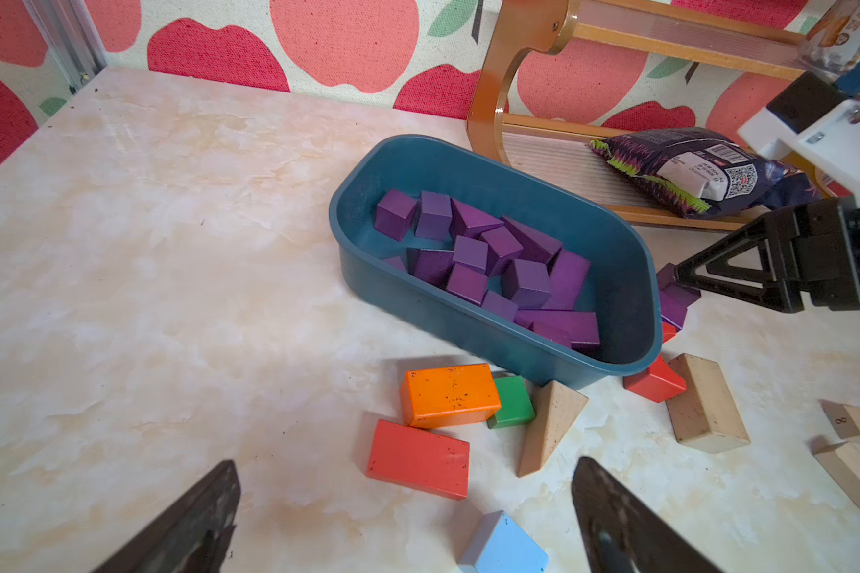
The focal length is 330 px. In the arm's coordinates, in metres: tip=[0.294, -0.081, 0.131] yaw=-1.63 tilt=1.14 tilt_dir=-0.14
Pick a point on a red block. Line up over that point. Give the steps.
Red block: pixel (418, 459)
Going straight down, the gripper lands at: (366, 517)
Error right in the picture ≈ 0.029 m
Error up in the picture ≈ 0.026 m
Picture right, in the arm's axes = (cos(yaw), sin(yaw)) = (cos(-1.63), sin(-1.63)) = (-0.059, -0.998)
Picture up, in the arm's axes = (-sin(yaw), cos(yaw)) = (0.998, -0.059)
Move = error right × picture right + error up × picture up = 0.029 × (-0.059, -0.998) + 0.026 × (0.998, -0.059) = (0.024, -0.030) m
Goal = tip + move = (0.294, -0.081) + (0.024, -0.030) = (0.318, -0.111) m
Length of the move = √(0.024² + (-0.030)²) = 0.038 m
Lined up before the move (within 0.02 m)? 0.038 ≥ 0.02, so no
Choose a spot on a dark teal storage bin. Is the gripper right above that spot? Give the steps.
Dark teal storage bin: pixel (412, 164)
Going straight down, the gripper lands at: (366, 517)
Error right in the picture ≈ 0.024 m
Error up in the picture ≈ 0.261 m
Picture right, in the arm's axes = (cos(yaw), sin(yaw)) = (cos(-1.63), sin(-1.63)) = (-0.059, -0.998)
Picture up, in the arm's axes = (-sin(yaw), cos(yaw)) = (0.998, -0.059)
Move = error right × picture right + error up × picture up = 0.024 × (-0.059, -0.998) + 0.261 × (0.998, -0.059) = (0.259, -0.039) m
Goal = tip + move = (0.294, -0.081) + (0.259, -0.039) = (0.553, -0.120) m
Length of the move = √(0.259² + (-0.039)²) = 0.262 m
Lined up (within 0.02 m)? 0.262 ≥ 0.02, so no
